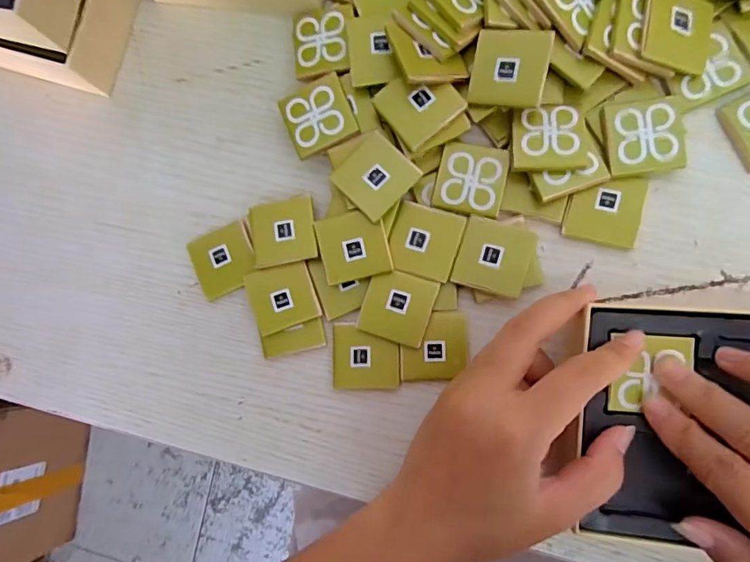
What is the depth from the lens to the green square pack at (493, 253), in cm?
25.1
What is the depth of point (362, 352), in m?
0.26
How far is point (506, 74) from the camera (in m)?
0.24
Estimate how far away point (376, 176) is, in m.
0.25
